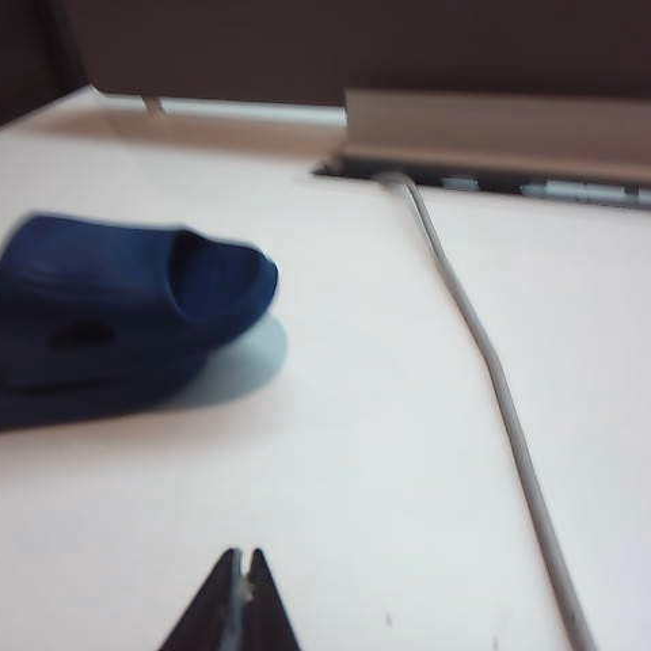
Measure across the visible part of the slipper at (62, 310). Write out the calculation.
True span ≈ 12.1 cm
Edge pixels: (50, 215), (76, 418)
Apparent span = √((76 − 50)² + (418 − 215)²) = 205 px
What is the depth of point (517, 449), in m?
0.316
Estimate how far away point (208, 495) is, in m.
0.319
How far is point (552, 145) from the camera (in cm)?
57.9
